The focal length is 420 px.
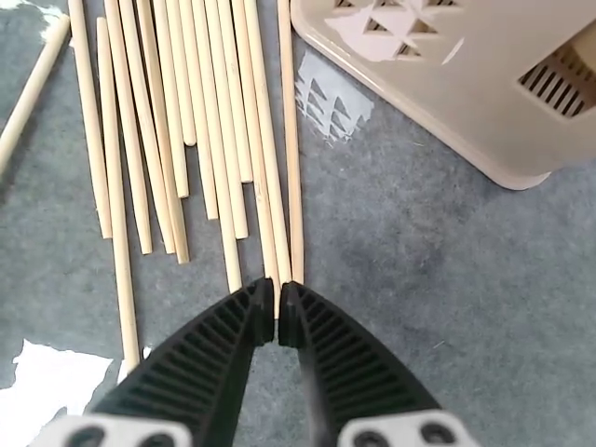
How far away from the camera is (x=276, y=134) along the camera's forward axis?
193 mm

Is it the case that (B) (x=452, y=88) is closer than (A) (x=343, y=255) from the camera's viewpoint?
Yes

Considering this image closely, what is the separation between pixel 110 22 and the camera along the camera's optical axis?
0.187 metres

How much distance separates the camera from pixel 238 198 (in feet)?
0.602

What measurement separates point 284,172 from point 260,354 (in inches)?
3.17

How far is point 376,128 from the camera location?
198 millimetres

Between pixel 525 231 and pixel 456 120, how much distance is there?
63 mm

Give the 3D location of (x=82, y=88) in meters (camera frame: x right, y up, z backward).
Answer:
(-0.098, 0.059, -0.184)

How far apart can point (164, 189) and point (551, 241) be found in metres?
0.179

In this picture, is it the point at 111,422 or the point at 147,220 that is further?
the point at 147,220

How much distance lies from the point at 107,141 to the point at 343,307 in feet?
0.412

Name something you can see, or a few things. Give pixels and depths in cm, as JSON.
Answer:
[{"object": "chopsticks", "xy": [185, 122], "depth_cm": 18.5}]

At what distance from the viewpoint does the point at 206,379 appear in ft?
0.291

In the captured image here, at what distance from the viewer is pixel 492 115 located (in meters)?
0.165

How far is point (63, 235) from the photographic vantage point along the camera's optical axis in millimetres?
179

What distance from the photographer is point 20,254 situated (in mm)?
176

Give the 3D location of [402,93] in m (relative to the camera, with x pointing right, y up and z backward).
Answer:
(0.043, 0.059, -0.190)

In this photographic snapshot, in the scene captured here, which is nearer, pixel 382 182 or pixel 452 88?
pixel 452 88
